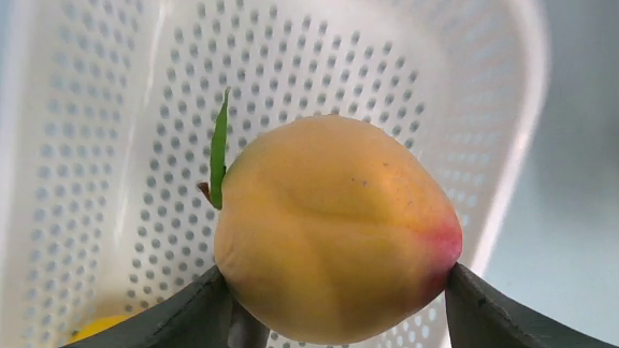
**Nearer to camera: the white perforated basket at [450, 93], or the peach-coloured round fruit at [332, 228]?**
peach-coloured round fruit

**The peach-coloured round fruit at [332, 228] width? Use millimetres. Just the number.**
70

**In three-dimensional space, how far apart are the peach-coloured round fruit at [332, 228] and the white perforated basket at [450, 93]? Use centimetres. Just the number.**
18.5

